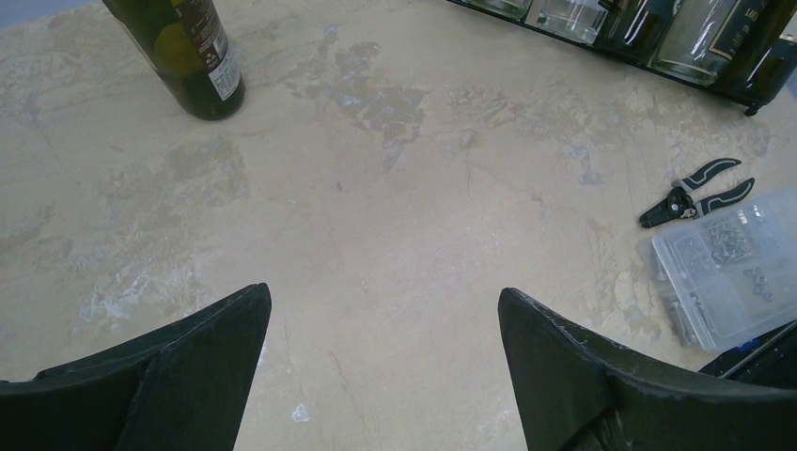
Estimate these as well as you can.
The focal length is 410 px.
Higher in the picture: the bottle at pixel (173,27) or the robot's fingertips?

the bottle at pixel (173,27)

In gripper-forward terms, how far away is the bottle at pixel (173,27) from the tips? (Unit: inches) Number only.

9.7

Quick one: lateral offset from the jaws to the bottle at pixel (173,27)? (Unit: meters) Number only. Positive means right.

-0.174

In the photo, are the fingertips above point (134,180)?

no

